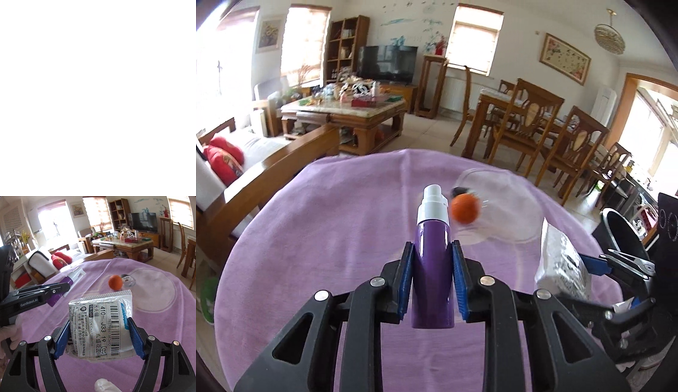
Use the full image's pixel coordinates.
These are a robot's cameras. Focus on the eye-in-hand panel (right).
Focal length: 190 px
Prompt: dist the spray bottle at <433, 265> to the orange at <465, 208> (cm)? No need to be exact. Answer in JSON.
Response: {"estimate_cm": 13}

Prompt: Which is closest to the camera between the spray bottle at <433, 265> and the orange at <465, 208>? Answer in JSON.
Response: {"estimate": "spray bottle"}

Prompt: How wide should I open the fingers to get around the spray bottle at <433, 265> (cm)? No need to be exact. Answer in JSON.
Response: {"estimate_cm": 2}

